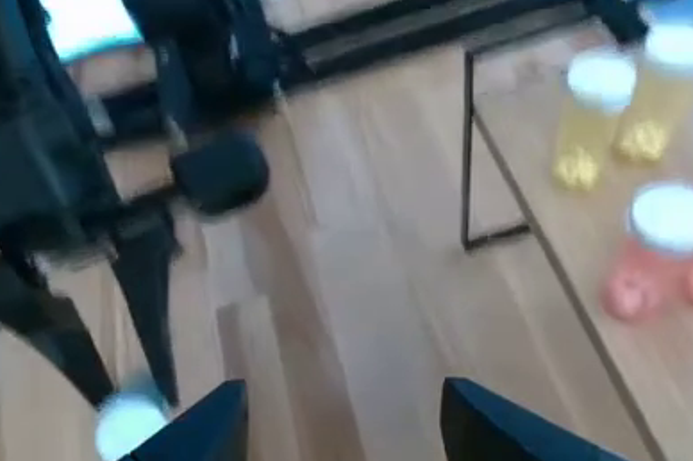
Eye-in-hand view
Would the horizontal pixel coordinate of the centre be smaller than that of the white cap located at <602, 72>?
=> Yes.
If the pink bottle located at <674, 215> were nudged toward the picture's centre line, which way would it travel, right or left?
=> Left.
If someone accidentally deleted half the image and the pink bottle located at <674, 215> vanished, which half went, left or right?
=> Right.
